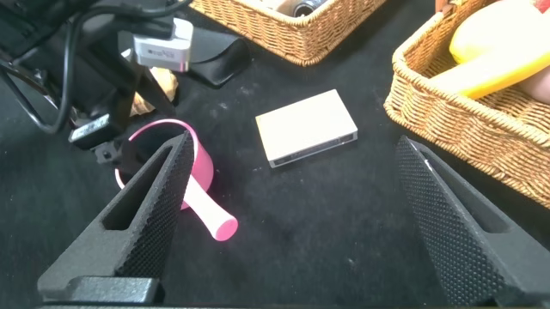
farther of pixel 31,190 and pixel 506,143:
pixel 31,190
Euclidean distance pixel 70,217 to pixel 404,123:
391 millimetres
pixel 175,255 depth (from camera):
275 millimetres
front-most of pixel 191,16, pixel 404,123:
pixel 404,123
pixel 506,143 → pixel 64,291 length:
279 millimetres
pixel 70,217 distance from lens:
326 millimetres
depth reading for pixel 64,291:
62 millimetres
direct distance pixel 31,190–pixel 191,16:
368 millimetres
